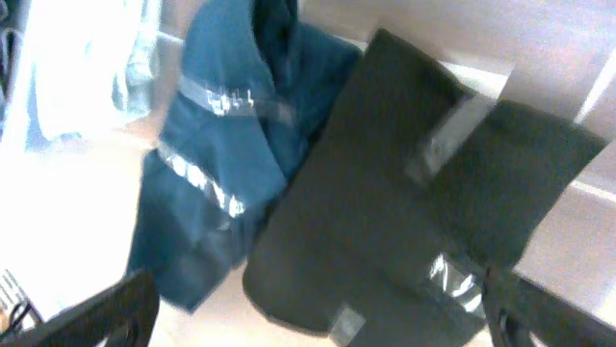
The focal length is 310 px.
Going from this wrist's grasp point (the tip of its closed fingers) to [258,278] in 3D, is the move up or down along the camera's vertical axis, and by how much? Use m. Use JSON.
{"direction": "down", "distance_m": 0.035}

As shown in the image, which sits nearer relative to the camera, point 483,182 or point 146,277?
point 146,277

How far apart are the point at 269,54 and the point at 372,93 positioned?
0.205 ft

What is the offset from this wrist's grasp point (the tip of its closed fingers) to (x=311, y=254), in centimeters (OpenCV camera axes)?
(0.4, 1.4, 9.1)

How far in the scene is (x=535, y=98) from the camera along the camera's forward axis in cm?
18.1

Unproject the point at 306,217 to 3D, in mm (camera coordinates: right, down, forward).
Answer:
(1, 27, 189)

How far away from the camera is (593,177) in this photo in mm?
173

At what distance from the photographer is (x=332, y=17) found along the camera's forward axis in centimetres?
24.1

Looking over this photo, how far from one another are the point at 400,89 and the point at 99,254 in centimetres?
41.7

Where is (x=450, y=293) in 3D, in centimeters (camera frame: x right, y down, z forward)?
(7.3, 6.1, 15.6)

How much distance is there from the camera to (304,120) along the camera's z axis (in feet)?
0.64

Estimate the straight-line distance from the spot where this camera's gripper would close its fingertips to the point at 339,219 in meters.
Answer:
0.09

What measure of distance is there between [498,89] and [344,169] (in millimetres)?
108

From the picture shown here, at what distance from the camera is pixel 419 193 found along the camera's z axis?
16.2cm

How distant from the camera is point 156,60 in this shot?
33.0 centimetres

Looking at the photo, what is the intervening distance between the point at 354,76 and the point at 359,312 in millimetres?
136

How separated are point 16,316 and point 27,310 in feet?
0.14

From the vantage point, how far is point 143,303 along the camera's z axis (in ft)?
0.27

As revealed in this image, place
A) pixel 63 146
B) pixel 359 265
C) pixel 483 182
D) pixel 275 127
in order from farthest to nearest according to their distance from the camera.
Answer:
pixel 63 146
pixel 275 127
pixel 359 265
pixel 483 182

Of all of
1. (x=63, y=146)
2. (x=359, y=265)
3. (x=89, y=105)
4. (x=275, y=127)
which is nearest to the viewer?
(x=359, y=265)

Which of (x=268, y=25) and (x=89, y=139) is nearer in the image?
(x=268, y=25)

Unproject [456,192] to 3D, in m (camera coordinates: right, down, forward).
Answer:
(0.077, 0.010, 0.157)

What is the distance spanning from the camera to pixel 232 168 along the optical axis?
20.8cm

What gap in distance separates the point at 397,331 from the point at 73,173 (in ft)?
1.51

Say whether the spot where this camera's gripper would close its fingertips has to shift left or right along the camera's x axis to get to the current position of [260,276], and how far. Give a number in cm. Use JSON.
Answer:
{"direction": "left", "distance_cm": 3.0}

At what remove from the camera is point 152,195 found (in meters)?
0.25

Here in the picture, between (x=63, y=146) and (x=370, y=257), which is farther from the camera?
(x=63, y=146)
